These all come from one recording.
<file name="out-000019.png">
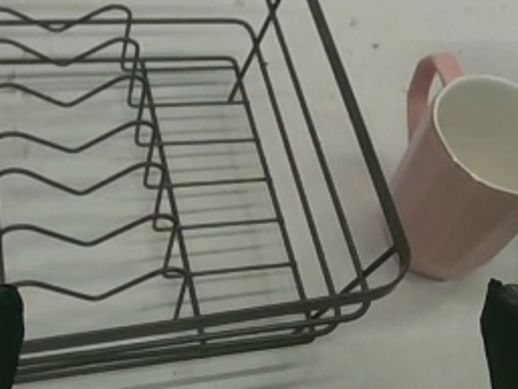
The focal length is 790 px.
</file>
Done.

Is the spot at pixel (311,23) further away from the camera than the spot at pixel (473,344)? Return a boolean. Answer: True
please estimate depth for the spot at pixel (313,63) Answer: Approx. 578 mm.
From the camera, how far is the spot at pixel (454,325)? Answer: Approx. 471 mm.
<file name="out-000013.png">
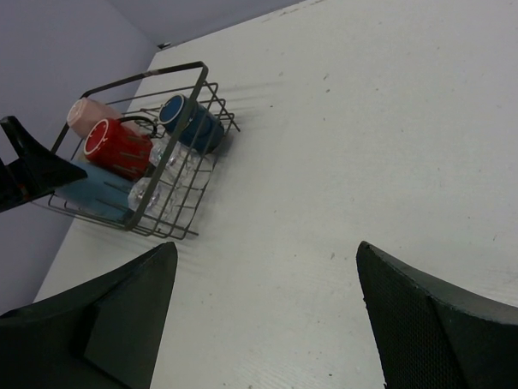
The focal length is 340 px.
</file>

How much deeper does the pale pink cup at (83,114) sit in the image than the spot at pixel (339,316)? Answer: Approx. 284 mm.
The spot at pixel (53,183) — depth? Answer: Approx. 450 mm.
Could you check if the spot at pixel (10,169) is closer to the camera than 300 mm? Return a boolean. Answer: False
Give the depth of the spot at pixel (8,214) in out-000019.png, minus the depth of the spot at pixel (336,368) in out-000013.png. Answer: 156 mm.
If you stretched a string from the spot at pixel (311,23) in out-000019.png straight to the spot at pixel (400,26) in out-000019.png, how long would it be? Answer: Approx. 74 mm.
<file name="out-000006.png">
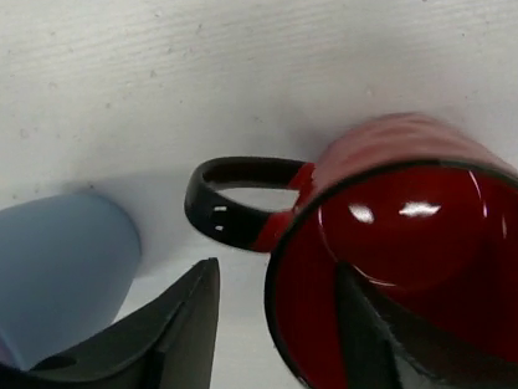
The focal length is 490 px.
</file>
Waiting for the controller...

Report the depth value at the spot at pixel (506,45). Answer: Approx. 186 mm.
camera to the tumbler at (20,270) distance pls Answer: Approx. 161 mm.
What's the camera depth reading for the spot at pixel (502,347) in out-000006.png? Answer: Approx. 146 mm.
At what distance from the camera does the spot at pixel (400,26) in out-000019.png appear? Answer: Approx. 621 mm.
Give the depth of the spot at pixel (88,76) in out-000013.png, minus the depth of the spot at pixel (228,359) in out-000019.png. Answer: 366 mm.
